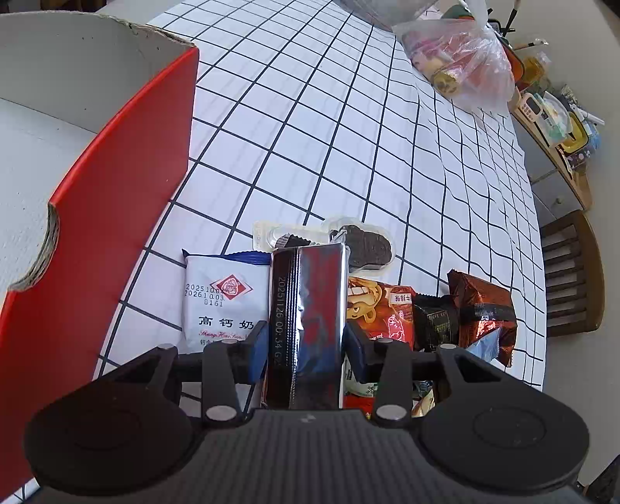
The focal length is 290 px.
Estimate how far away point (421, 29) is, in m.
0.353
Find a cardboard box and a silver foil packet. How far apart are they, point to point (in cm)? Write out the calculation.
Cardboard box: at (97, 93), depth ≈ 13.0 cm
Silver foil packet: at (309, 277), depth ≈ 14.6 cm
Difference across the image ≈ 18.2 cm
Depth difference = 14.6 - 13.0 = 1.6 cm
Distance = √(difference across the image² + depth difference²) = √(18.2² + 1.6²) = 18.3 cm
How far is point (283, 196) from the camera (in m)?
0.218
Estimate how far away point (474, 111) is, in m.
0.434
